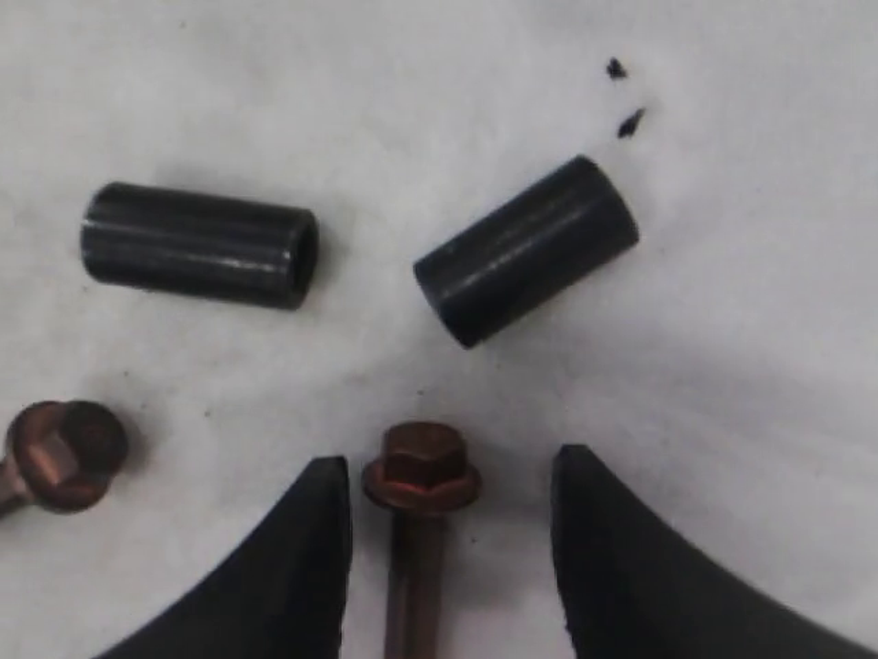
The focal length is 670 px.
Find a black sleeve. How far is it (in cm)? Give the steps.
Position in the image: (530, 251)
Endpoints: (435, 310), (618, 192)
Apparent size = √((618 − 435)² + (310 − 192)²) = 218 px
Actual size ≈ 3.5 cm
Distance = focal length × actual size / apparent size = 670 × 3.5 / 218 = 10.8 cm
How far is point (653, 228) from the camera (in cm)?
12.0
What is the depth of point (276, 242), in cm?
10.9
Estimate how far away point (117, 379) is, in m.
0.127
